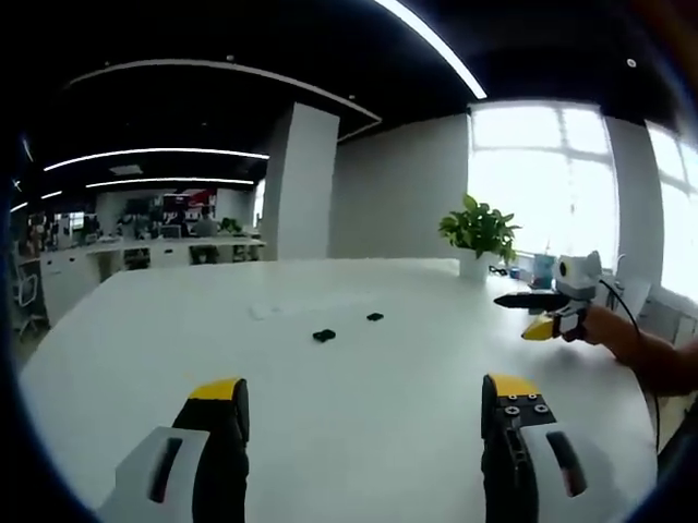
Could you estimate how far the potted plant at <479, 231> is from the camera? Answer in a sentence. I'd say 32.3 inches.
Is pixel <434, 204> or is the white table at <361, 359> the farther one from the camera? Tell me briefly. Looks like pixel <434, 204>.
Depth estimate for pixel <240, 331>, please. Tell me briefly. Close to 11.7 inches.
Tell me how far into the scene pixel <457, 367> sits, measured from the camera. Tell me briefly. Roughly 10.0 inches.
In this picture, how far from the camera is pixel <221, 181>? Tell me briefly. Approximately 190.7 inches.
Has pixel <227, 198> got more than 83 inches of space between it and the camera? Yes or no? Yes.
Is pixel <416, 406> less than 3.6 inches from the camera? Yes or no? No.
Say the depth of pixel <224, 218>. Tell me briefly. 187.1 inches, roughly.
